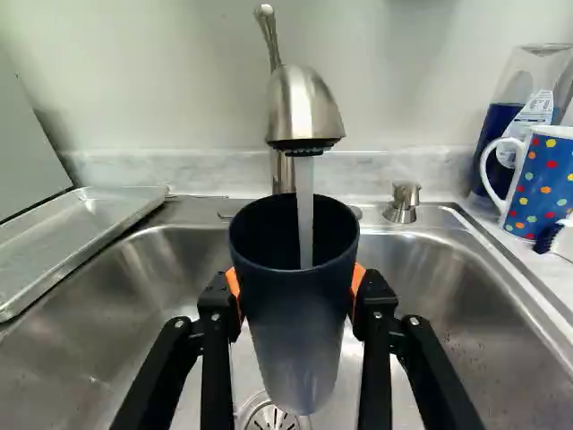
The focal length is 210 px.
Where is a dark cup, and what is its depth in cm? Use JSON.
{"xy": [291, 331], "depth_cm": 11.2}
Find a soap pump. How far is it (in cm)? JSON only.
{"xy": [403, 201], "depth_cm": 34.7}
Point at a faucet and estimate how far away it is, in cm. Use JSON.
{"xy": [304, 103], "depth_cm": 11.5}
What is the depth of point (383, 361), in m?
0.099
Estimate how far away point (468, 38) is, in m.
0.317
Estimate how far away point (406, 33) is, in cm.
32.4
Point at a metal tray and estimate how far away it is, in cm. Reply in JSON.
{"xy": [85, 224], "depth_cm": 38.7}
